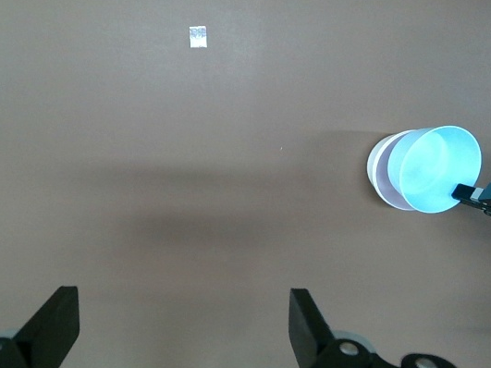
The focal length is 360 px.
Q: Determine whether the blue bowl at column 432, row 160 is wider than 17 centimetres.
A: no
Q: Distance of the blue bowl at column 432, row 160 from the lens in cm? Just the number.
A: 53.2
